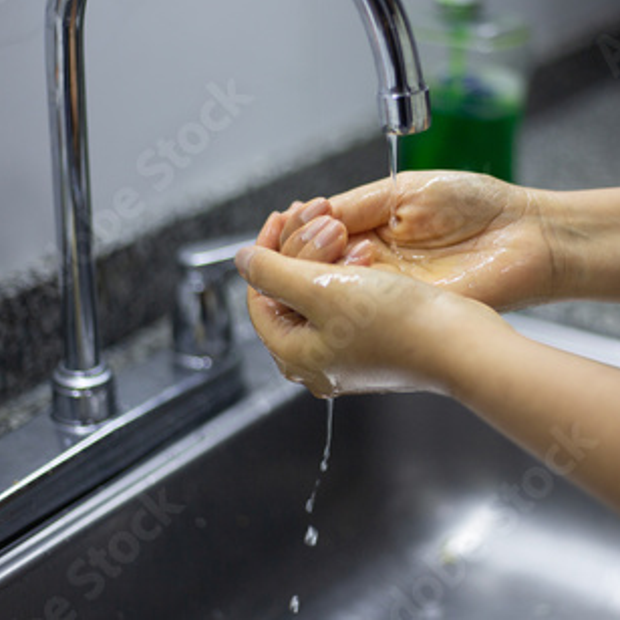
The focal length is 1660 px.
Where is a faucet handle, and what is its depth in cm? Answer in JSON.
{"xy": [204, 302], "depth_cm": 89.1}
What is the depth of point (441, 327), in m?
0.694
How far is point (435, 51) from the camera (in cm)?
117.9
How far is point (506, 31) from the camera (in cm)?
111.7
